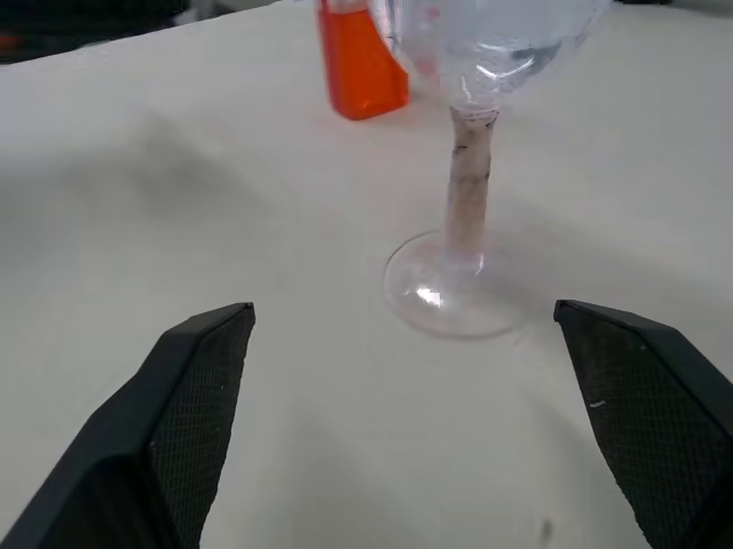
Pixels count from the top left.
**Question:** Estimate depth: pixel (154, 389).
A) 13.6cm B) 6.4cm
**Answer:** B) 6.4cm

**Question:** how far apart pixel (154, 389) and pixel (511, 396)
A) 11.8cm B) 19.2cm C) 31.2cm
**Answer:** A) 11.8cm

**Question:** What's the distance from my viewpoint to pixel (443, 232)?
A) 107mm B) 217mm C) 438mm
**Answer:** B) 217mm

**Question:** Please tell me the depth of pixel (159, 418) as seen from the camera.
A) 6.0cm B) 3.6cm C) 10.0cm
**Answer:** A) 6.0cm

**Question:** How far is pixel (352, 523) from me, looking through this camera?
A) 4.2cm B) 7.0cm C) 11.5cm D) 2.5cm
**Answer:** C) 11.5cm

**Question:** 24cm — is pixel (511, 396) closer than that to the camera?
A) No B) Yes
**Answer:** B) Yes

